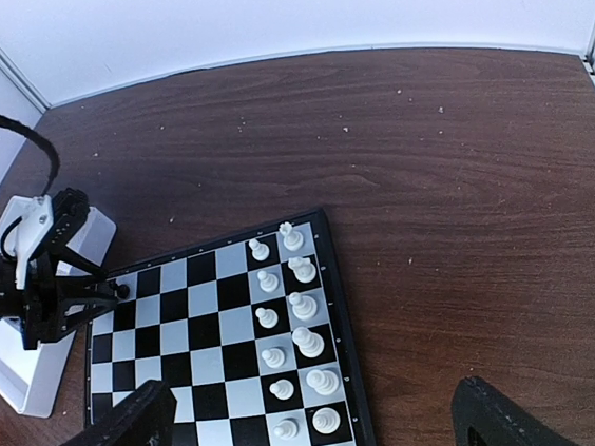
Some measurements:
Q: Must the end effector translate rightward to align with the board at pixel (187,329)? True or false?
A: false
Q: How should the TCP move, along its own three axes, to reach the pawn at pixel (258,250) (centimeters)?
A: You'd move 4.6 cm left, 6.8 cm down and 21.1 cm forward.
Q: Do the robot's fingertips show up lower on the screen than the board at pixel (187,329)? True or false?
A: True.
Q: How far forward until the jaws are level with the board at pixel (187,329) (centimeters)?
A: That'd be 17.0 cm.
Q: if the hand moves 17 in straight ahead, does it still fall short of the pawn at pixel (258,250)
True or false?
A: false
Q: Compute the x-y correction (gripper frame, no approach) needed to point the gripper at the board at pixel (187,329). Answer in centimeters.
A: You'd move 11.1 cm left and 12.9 cm down.
